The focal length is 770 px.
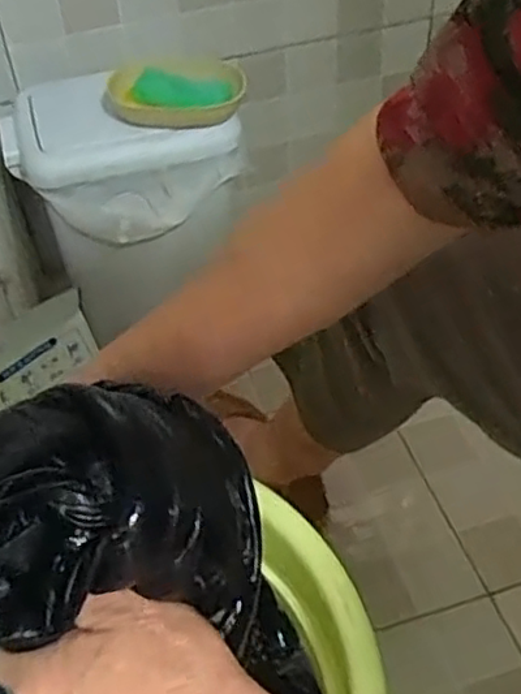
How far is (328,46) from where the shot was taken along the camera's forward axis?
110.1 cm

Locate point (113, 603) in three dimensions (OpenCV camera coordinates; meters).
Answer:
(-0.058, 0.100, 0.308)

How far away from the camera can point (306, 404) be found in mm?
787

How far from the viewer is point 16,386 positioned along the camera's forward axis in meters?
0.723

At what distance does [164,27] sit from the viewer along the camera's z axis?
0.982 m

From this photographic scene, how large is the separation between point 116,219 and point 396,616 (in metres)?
0.519

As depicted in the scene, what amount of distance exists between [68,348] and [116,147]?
0.225 m

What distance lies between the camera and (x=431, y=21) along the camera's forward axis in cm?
113.1

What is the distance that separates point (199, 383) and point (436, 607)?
50.7 centimetres

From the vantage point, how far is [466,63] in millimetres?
319

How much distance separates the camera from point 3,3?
884mm

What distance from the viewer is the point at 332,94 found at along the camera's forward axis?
1146 millimetres

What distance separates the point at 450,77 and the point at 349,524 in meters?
0.622

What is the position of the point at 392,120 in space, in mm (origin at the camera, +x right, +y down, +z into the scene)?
(64, -111, 371)

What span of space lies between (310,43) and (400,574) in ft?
2.379

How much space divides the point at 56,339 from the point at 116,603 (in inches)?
18.16

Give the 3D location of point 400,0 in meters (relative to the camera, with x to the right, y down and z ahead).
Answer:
(0.203, -0.503, 1.096)

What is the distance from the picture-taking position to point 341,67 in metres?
1.127
